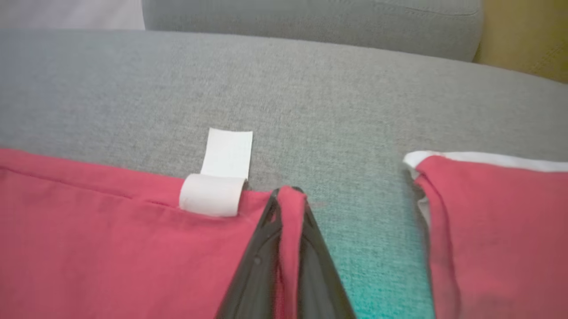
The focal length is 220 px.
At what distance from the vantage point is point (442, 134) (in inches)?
5.50

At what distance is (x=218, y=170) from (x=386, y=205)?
0.089m

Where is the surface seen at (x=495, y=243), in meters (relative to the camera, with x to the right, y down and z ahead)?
(0.084, 0.027, 0.083)

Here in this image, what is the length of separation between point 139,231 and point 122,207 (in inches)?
0.62

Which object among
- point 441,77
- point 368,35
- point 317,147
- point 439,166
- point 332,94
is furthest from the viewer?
point 368,35

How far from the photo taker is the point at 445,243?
89 mm

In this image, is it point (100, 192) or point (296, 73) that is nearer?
point (100, 192)

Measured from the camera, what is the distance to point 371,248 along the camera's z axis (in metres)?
0.103

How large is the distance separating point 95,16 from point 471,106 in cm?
119.9

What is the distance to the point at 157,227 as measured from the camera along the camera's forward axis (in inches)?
3.81

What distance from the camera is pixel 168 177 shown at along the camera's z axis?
0.374 ft

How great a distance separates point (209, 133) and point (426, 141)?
133 millimetres

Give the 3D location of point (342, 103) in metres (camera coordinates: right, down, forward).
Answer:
(0.039, -0.050, 0.148)

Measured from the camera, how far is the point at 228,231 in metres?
0.097

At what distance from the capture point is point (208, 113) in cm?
13.7

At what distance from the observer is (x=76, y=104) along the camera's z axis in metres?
0.138

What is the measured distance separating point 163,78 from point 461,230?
194 mm

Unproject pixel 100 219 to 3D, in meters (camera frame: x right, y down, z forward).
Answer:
(-0.084, 0.020, 0.097)

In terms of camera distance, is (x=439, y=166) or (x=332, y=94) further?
(x=332, y=94)

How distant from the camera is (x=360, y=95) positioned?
0.154 m

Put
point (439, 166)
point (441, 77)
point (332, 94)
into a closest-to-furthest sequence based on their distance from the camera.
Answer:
point (439, 166), point (332, 94), point (441, 77)

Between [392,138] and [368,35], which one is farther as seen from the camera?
[368,35]

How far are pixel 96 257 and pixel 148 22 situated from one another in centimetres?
40.7
